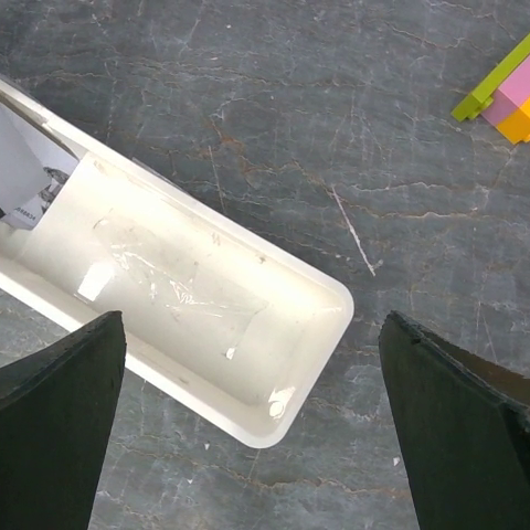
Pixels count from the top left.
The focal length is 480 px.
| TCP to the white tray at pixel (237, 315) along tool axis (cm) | 9 |
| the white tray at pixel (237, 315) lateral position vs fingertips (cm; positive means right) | -1 |
